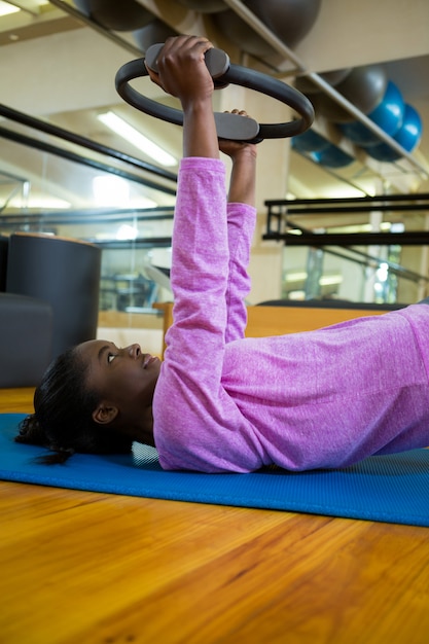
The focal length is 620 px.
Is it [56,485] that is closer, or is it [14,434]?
[56,485]

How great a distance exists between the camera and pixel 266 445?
3.35 ft

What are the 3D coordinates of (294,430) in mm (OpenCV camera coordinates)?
(131, 177, 1010)

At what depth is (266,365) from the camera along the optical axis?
107cm

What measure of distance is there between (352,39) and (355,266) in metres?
1.73

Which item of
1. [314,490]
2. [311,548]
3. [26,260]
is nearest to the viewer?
[311,548]

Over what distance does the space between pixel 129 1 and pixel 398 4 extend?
5.90ft

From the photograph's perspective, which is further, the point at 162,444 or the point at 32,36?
the point at 32,36

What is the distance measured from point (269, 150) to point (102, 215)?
66.0 inches

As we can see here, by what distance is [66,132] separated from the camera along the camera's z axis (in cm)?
303

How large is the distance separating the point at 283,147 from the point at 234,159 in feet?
12.6

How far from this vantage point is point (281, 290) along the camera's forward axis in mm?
4980

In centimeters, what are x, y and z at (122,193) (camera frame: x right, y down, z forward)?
(-59, -82, 396)

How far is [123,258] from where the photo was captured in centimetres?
396

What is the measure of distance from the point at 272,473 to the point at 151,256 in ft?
10.5

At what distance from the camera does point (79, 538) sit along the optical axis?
751 mm

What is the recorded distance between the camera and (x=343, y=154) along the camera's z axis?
5.44 m

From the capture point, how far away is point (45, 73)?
524 centimetres

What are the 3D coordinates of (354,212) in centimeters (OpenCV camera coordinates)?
(108, -85, 477)

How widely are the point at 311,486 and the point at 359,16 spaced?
412 cm

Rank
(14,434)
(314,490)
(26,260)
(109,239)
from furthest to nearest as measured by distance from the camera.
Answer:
(109,239), (26,260), (14,434), (314,490)

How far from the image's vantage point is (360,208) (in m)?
4.54

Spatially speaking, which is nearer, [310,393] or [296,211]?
[310,393]
